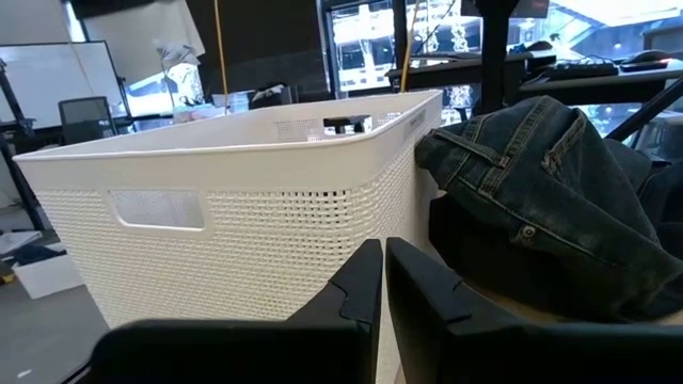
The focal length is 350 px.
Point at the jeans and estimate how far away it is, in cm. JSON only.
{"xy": [541, 181], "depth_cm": 26.3}
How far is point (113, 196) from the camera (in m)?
0.242
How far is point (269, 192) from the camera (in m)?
0.195
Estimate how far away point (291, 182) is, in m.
0.188
